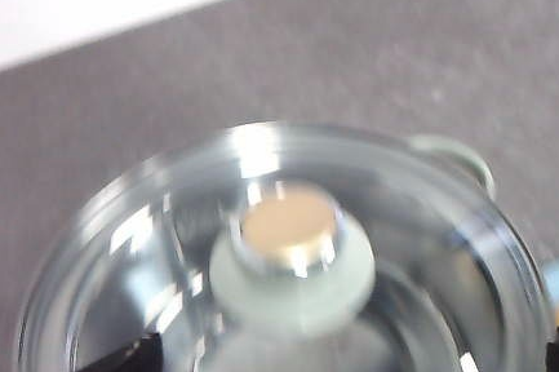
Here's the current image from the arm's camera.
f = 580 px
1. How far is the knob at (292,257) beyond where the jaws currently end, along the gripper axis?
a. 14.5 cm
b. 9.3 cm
b
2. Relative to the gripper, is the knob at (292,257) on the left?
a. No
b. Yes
b
